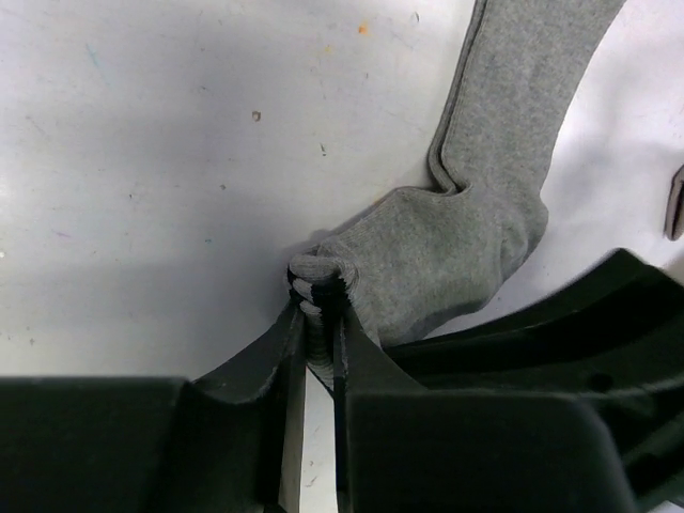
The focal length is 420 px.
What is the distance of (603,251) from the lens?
0.295 meters

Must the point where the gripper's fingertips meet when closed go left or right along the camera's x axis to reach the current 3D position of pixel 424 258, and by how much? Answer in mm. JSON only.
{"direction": "right", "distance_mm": 41}

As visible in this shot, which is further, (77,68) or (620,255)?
(620,255)

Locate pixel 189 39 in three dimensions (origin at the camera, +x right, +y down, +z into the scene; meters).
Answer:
(-0.038, -0.055, 0.104)

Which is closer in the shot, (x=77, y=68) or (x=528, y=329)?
(x=77, y=68)

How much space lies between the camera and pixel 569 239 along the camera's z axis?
25.8cm

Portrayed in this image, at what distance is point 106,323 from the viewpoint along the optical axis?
4.78 inches

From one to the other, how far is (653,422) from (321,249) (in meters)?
0.126

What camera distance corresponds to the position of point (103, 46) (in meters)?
0.095

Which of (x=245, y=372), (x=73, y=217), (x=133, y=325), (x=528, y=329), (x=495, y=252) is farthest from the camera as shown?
(x=495, y=252)

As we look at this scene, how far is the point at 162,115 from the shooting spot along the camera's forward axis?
10.8 cm

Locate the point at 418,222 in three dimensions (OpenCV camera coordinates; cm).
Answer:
(3.1, -1.5, 16.9)

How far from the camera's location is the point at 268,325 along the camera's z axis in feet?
0.509

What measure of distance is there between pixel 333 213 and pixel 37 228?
8.8 centimetres

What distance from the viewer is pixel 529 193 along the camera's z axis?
0.202 m

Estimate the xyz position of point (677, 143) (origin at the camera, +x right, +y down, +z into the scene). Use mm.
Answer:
(235, -81, 289)

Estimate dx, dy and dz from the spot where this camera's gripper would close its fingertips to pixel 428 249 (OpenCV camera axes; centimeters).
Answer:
(4.3, -2.2, 2.6)

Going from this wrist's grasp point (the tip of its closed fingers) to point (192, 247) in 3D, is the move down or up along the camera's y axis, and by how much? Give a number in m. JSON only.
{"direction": "up", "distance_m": 0.021}

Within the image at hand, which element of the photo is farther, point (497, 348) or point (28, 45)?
point (497, 348)

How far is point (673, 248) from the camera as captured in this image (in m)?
0.379

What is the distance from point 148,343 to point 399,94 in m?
0.118

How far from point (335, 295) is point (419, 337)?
7.7 cm

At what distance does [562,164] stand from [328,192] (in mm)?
145

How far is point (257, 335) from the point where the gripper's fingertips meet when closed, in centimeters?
2.7

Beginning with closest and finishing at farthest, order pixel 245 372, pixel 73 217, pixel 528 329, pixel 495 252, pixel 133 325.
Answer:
1. pixel 245 372
2. pixel 73 217
3. pixel 133 325
4. pixel 528 329
5. pixel 495 252

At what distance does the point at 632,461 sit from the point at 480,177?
0.118 m

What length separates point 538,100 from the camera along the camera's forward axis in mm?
182
